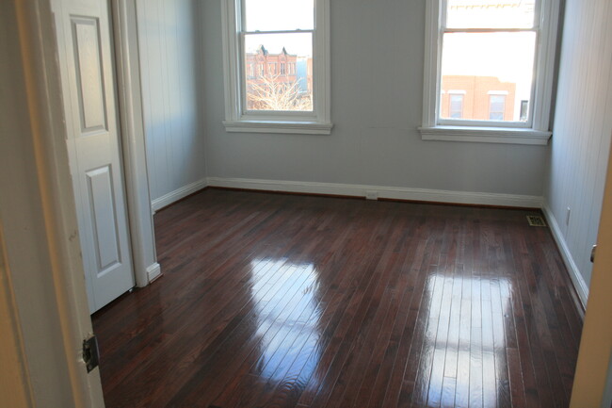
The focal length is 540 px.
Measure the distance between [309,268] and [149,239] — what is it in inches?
43.1

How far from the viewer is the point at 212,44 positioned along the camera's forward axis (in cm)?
568

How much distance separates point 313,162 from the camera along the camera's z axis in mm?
5699

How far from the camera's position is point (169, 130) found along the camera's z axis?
5.30 metres

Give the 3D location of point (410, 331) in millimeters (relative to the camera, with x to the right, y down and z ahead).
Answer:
(555, 678, 2891)

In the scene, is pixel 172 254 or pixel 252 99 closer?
pixel 172 254

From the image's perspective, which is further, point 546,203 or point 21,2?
point 546,203

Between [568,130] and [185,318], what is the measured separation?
309cm

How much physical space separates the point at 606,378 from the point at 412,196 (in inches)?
162

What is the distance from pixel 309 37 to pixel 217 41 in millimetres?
984

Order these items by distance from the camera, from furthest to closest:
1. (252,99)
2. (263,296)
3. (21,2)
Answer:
(252,99) > (263,296) > (21,2)

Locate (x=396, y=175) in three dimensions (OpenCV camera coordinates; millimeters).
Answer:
(914, -284, 5449)

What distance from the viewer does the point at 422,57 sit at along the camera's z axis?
509 cm

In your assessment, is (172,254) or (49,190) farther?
(172,254)

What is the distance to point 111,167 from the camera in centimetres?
313

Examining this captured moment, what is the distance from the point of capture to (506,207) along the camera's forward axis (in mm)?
5152

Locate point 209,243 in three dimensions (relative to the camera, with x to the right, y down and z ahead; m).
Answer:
(-0.76, 0.31, 4.29)

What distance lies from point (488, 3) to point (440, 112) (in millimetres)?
1050

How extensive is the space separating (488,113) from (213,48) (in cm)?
286

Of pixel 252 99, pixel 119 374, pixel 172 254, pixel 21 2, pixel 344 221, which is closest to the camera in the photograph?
pixel 21 2

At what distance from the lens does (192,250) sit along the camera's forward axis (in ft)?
13.6

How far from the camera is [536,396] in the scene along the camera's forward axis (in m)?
2.33

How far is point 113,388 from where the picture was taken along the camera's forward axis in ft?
7.90
